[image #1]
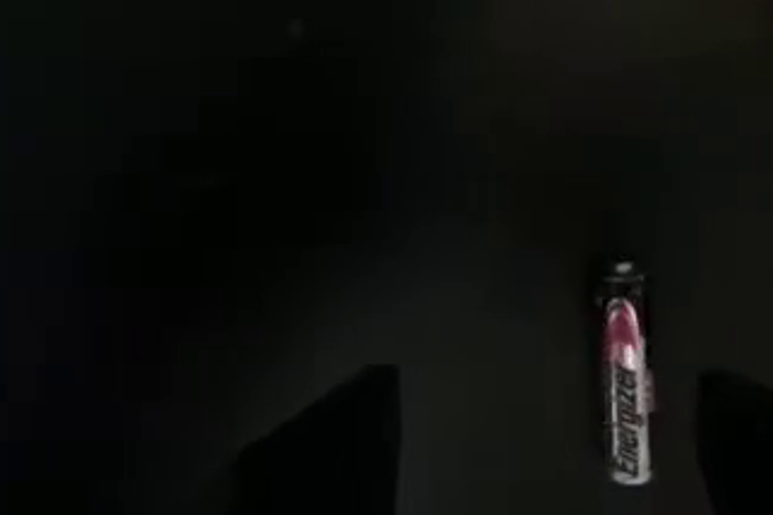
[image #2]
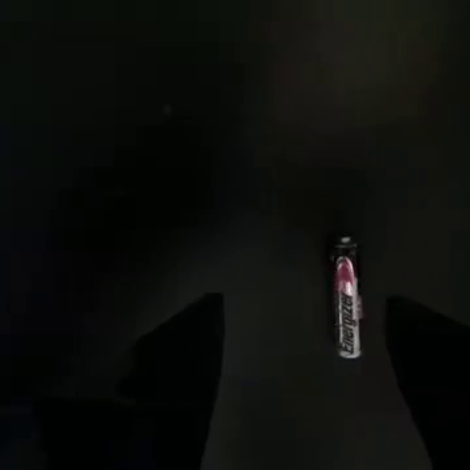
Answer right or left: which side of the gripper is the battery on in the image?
right
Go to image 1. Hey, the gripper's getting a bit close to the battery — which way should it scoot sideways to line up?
right
